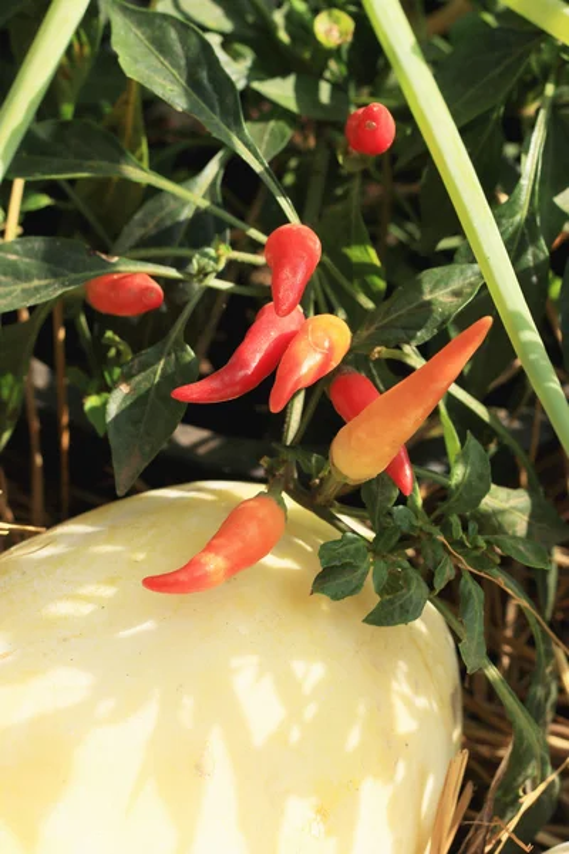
Between the green leaf at (147,406) and the point at (135,194), the one that comes first in depth is the green leaf at (147,406).
The camera is separated from the point at (57,642) by 44.6 cm.
The camera sees the unripe pale pepper at (401,410) at a depth of 43.0 cm.
Along the viewing axis, the point at (502,69) lies beyond the curved red pepper at (228,548) by 10.5 cm.
Along the camera's viewing axis, the point at (59,733) is 42.7 cm out.
Measured in 3D, the distance from the curved red pepper at (228,548) to the green leaf at (147,406) is 7.0 cm.
The unripe pale pepper at (401,410) lies at a distance from the point at (135,194) of about 19.4 cm.
